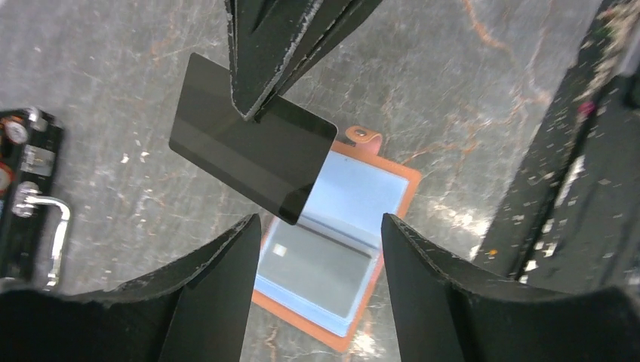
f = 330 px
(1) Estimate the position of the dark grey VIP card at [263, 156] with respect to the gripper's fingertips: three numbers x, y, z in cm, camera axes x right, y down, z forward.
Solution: [-2.7, -3.0, 0.4]
